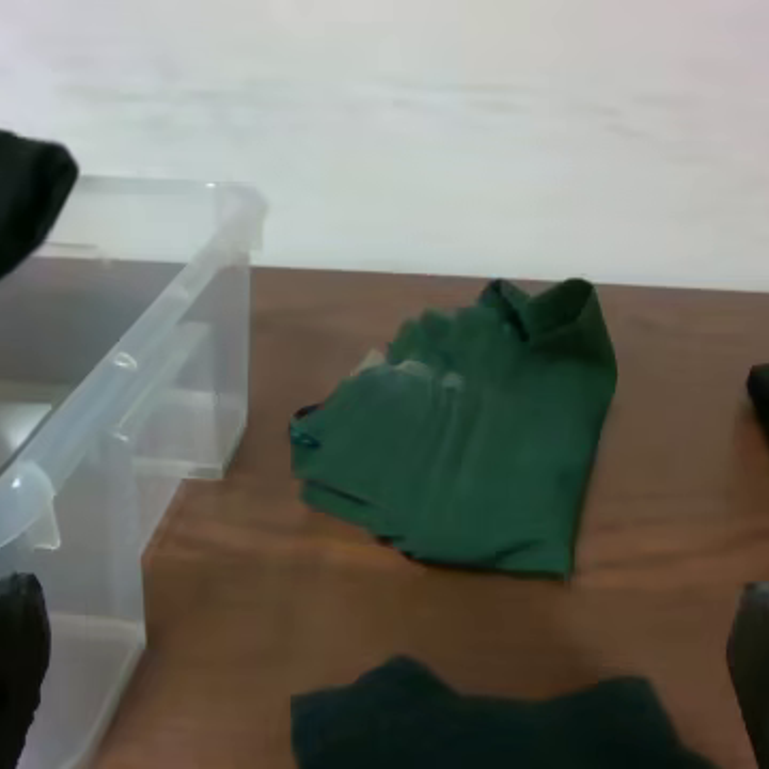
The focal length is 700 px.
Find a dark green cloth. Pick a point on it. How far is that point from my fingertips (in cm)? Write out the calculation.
Where the fingertips would meet: pixel (385, 636), depth ≈ 9.5 cm
Dark green cloth: pixel (447, 441), depth ≈ 32.7 cm
Ahead = object depth − fingertip depth = 32.7 − 9.5 = 23.2 cm
Right of the fingertips ≈ 2.9 cm
Down from the fingertips ≈ -0.7 cm
Total distance = √(ahead² + right² + down²) = √(23.2² + 2.9² + (-0.7)²) = 23.4 cm
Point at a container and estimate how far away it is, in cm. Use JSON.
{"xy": [5, 417], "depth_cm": 40.6}
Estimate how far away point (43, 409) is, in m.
0.41
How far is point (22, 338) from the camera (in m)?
0.43
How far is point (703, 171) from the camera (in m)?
0.56
